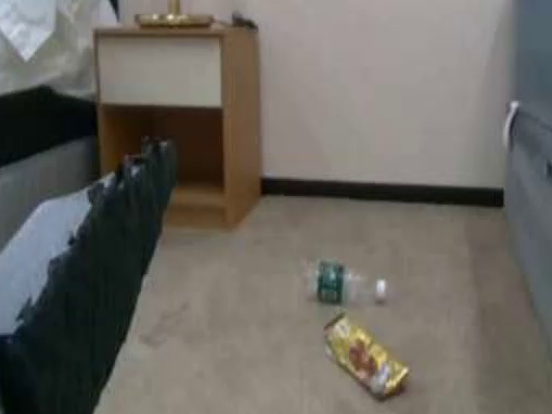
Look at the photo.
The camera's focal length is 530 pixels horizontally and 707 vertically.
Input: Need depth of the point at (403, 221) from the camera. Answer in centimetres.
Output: 157.6 cm
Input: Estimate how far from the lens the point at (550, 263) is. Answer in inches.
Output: 33.4 in
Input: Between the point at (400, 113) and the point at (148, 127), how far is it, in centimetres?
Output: 83.1 cm
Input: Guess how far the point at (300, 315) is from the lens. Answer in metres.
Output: 1.125 m
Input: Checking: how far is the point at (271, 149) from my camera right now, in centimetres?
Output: 182.8 cm
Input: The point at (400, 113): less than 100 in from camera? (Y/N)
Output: Y
